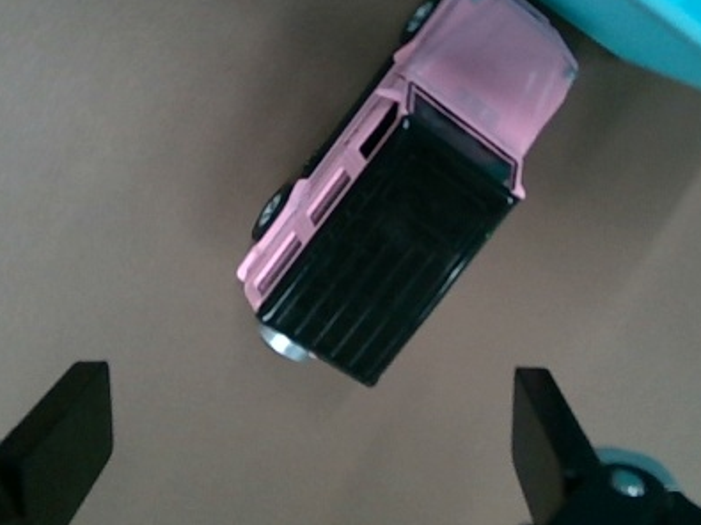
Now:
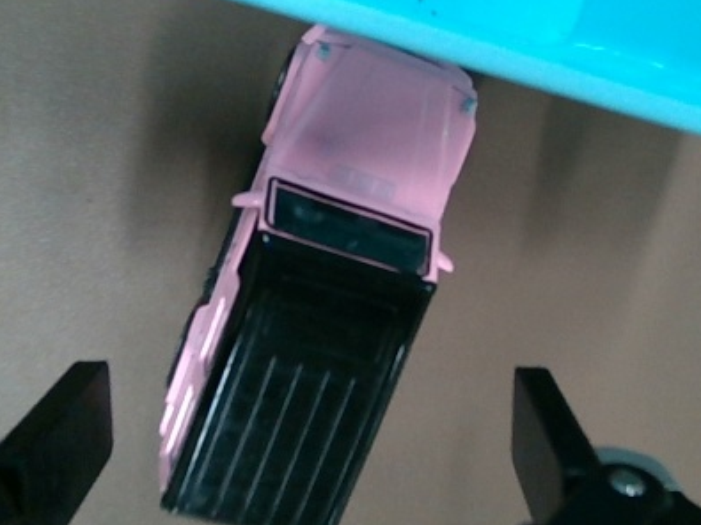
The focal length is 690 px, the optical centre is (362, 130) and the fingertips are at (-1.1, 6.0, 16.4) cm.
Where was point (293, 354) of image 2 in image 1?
[397, 219]
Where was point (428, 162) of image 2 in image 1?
[528, 107]
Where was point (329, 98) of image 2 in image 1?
[468, 34]
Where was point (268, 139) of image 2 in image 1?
[405, 56]
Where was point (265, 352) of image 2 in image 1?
[376, 210]
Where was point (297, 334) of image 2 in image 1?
[406, 203]
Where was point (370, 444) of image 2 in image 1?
[421, 320]
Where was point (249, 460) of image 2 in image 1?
[338, 295]
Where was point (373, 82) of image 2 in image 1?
[505, 31]
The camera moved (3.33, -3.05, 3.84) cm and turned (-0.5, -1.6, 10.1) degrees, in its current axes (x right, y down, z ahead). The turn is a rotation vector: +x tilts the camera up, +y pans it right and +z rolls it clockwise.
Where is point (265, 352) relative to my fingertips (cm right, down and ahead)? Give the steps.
Match in image 1: (376, 210)
Lens distortion: small
Corrected for the turn = (376, 210) rotated by (0.5, 1.6, -10.1) degrees = (408, 199)
Disparity in y = 199 − 352 = -153 px
Pixels from centre = 199 − 130 = 69 px
Depth = (focal length × move down − pixels from centre × move ahead) / disparity = (690 × (-3.05) − 69 × 3.84) / (-153) = (-2104.5 − 264.96) / (-153) = -2369.46 / (-153) = 15.5 cm
Right of the camera = (x − centre x) × depth / focal length = (265 − 362) × 15.5 / 690 = -2.2 cm
Down from the camera = (y − centre y) × depth / focal length = (352 − 130) × 15.5 / 690 = 5.0 cm
Offset = (right, down, depth) − fingertips = (-2.2, 5.0, 15.5) − (-1.1, 6.0, 16.4) = (-1.1, -1.0, -0.9) cm
Is that point where the fingertips would close? maybe
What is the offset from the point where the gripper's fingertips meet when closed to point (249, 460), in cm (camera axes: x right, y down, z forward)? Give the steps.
Match in image 1: (338, 295)
Lens distortion: small
Corrected for the turn = (338, 295) rotated by (0.5, 1.6, -10.1) degrees = (386, 289)
Disparity in y = 289 − 460 = -171 px
Pixels from centre = 289 − 130 = 159 px
Depth = (focal length × move down − pixels from centre × move ahead) / disparity = (690 × (-3.05) − 159 × 3.84) / (-171) = (-2104.5 − 610.56) / (-171) = -2715.06 / (-171) = 15.9 cm
Right of the camera = (x − centre x) × depth / focal length = (249 − 362) × 15.9 / 690 = -2.6 cm
Down from the camera = (y − centre y) × depth / focal length = (460 − 130) × 15.9 / 690 = 7.6 cm
Offset = (right, down, depth) − fingertips = (-2.6, 7.6, 15.9) − (-1.1, 6.0, 16.4) = (-1.5, 1.6, -0.5) cm
Is that point where the fingertips would close? maybe
